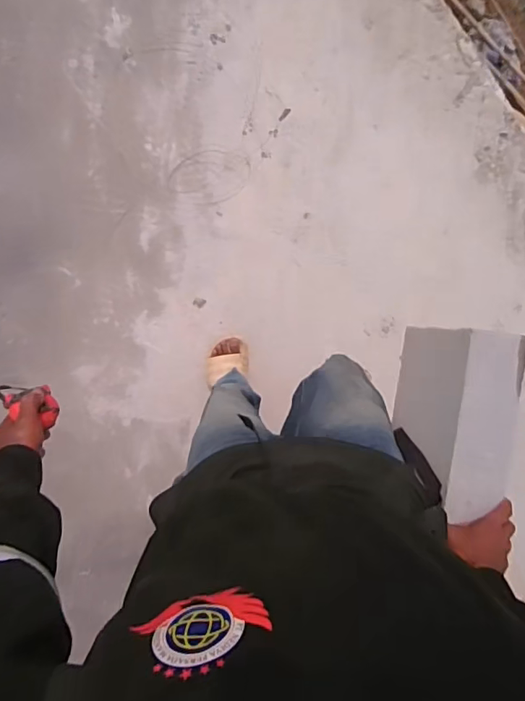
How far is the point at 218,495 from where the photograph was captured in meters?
0.493

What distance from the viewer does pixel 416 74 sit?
4.824 ft

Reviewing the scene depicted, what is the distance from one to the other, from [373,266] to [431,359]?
2.465 ft

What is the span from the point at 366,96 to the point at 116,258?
844 millimetres

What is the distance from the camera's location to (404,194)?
4.911 ft

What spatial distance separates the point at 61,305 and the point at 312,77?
0.950 metres

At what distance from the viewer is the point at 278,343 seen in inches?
59.40

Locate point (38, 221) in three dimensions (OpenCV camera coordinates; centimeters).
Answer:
(-62.4, -36.1, 142.9)

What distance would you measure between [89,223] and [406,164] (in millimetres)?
928

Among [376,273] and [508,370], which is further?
[376,273]

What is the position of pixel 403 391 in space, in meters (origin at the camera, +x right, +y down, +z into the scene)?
(0.250, 0.072, 0.908)

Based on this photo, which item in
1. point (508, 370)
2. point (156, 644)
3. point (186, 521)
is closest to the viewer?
point (156, 644)

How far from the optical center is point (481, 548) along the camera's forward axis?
0.718 metres

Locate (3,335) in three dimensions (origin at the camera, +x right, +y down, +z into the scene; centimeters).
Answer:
(-70.1, -4.1, 139.1)

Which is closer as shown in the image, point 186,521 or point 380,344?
point 186,521

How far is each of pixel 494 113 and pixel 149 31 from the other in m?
1.019

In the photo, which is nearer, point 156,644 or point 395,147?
point 156,644

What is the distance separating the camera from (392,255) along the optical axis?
152.0 cm

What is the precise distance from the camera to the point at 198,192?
146.4cm

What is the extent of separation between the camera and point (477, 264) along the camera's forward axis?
1.532m

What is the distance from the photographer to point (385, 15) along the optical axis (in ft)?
4.706

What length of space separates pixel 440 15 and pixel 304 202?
66.8cm

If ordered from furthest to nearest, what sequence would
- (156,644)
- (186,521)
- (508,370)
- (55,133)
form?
(55,133), (508,370), (186,521), (156,644)
